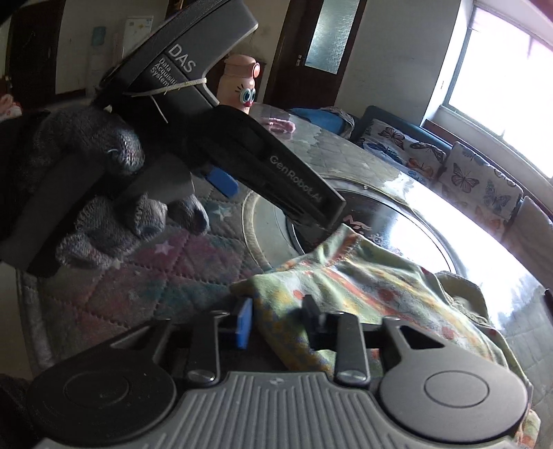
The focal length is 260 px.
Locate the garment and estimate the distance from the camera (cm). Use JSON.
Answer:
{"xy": [363, 287], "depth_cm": 20.5}

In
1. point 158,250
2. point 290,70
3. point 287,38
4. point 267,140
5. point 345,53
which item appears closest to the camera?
point 267,140

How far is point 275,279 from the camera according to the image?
177 mm

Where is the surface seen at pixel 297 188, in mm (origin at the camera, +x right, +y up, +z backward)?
(11, 25, -126)

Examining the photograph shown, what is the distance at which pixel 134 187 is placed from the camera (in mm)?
119

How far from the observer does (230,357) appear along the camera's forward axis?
0.15 meters

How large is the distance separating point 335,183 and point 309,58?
104.71 inches

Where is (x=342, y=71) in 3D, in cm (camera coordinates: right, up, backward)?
(57.5, 145.8, -183.2)

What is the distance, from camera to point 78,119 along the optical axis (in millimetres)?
85

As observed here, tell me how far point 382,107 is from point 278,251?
203.4 centimetres

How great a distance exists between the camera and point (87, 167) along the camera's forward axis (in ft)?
0.32

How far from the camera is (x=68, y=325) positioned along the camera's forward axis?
12.5 cm

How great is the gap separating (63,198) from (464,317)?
31.9 centimetres

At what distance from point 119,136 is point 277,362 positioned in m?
0.15

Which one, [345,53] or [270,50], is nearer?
[345,53]

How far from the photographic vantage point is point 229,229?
0.24 m

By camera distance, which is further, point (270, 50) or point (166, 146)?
point (270, 50)

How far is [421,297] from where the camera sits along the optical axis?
19.3 cm
